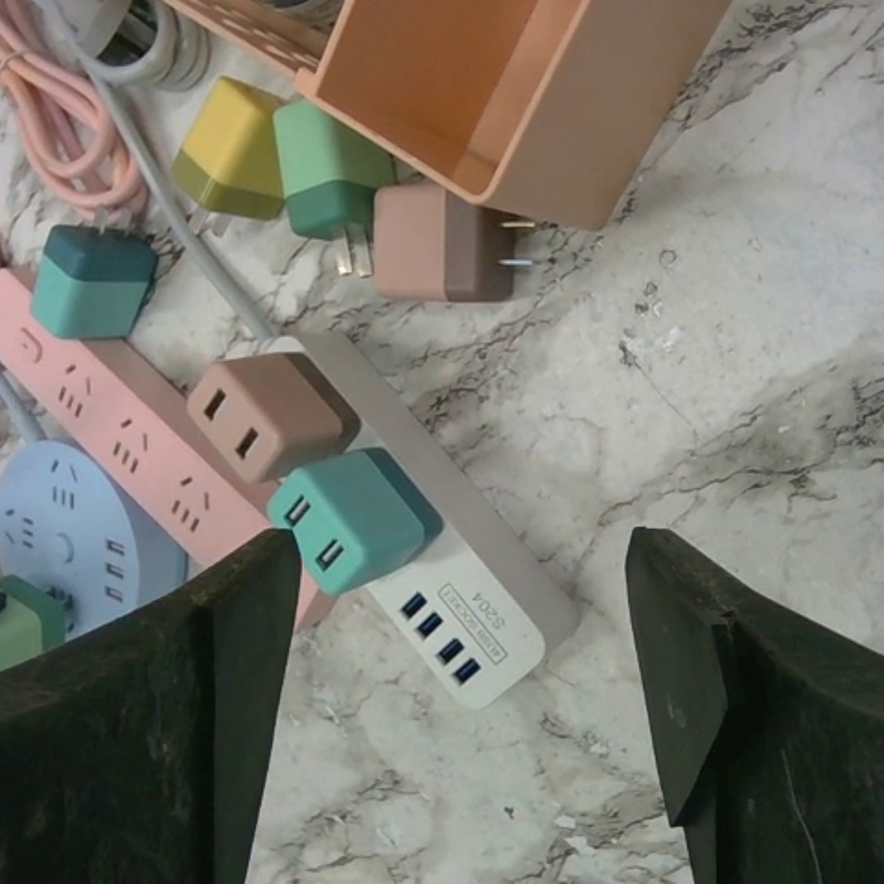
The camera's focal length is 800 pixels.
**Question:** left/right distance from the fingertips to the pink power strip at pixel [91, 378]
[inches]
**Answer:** 7.0 inches to the left

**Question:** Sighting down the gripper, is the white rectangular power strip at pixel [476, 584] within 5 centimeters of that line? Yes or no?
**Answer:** no

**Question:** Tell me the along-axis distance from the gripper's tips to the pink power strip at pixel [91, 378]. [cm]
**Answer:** 17.7 centimeters

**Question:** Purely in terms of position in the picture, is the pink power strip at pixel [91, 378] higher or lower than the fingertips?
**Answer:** higher

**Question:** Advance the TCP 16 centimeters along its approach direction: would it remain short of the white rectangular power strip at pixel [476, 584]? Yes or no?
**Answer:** no

